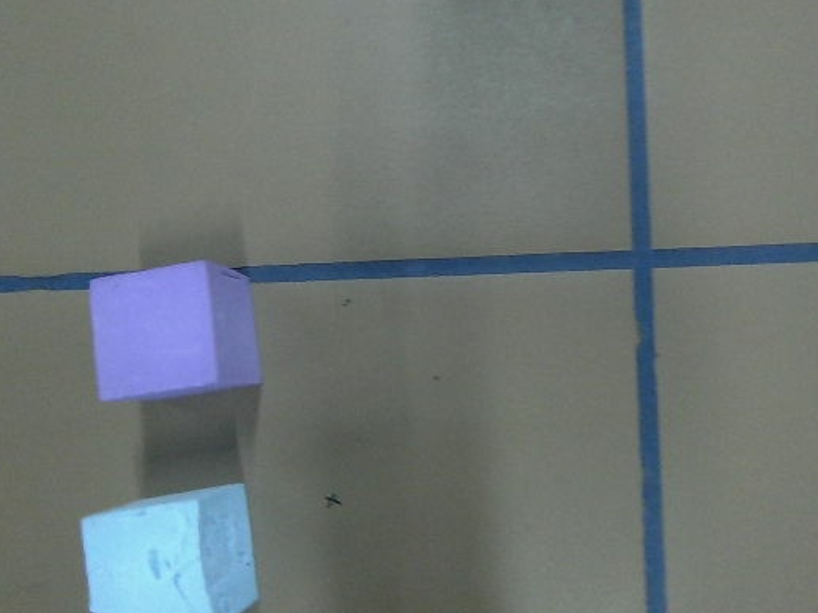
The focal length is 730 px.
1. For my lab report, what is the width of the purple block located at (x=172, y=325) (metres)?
Just about 0.079 metres.
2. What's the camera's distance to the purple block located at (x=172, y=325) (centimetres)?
Looks like 35.4 centimetres.
